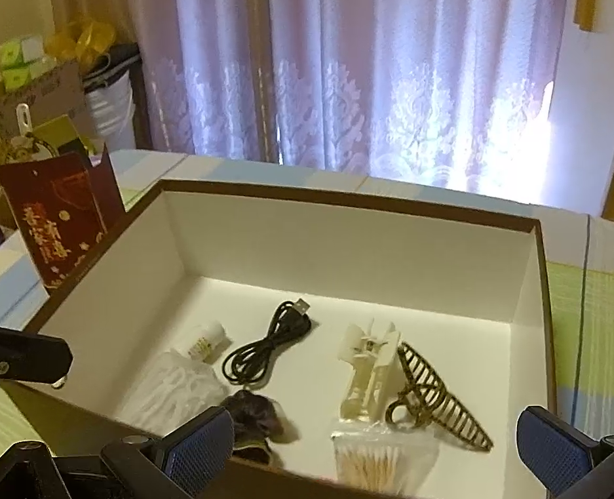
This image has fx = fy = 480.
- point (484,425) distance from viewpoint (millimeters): 342
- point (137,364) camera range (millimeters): 423
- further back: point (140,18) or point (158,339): point (140,18)
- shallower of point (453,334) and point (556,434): point (556,434)
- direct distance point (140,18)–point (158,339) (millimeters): 1485
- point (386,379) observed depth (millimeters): 357
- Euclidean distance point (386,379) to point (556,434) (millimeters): 265
